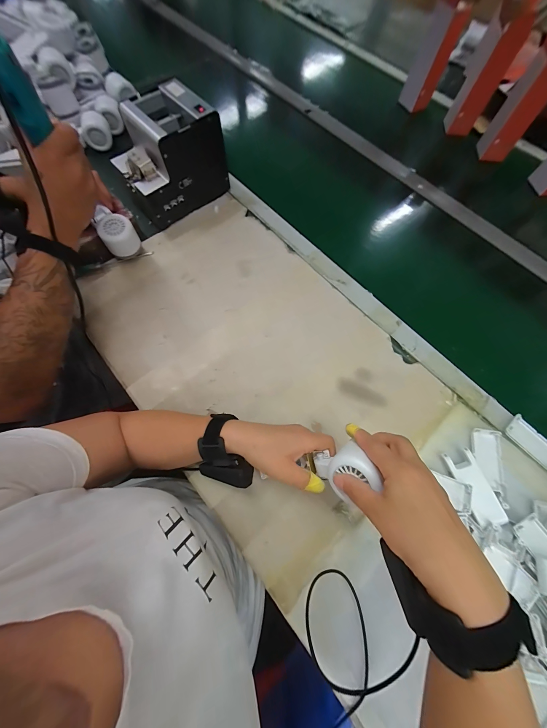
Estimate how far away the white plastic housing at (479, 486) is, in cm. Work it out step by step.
Opposite edges: (463, 450), (505, 524)
Real span ≈ 12.1 cm
Span in pixels = √((505 − 463)² + (524 − 450)²) = 85 px
Focal length ≈ 260 px
Depth = focal length × real span ÷ span in pixels = 260 × 12.1 ÷ 85 = 37.0 cm
